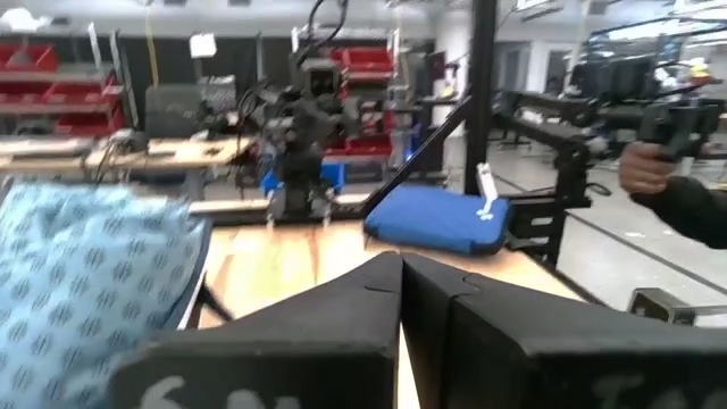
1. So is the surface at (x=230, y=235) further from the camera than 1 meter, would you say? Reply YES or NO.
NO.
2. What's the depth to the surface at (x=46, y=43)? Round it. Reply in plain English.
3.6 meters.
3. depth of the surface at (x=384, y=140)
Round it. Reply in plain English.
Around 3.9 meters.
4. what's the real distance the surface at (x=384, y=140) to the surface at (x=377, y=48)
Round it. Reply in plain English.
It's about 0.9 meters.
